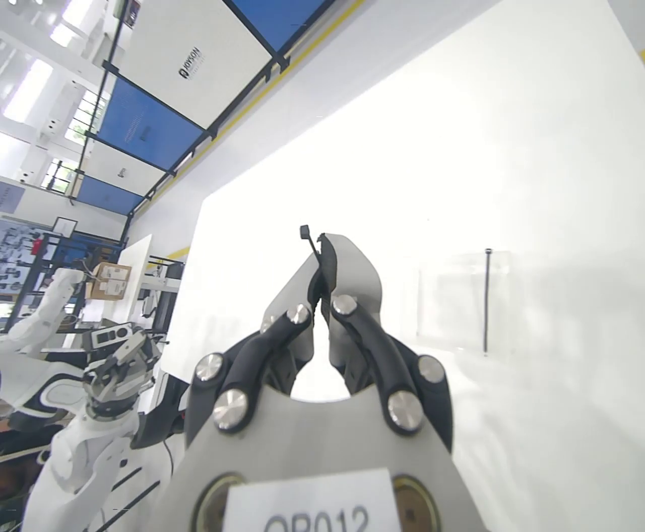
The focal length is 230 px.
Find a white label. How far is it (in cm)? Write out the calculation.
Position in the image: (308, 503)
Edges: (227, 500), (394, 500)
Size in pixels = 394 - 227 = 167 px
Actual size ≈ 3.3 cm
Depth = focal length · actual size / size in pixels = 230 · 3.3 / 167 = 4.5 cm
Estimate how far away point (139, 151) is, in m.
2.80
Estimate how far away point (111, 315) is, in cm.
153.4
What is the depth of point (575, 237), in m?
0.20
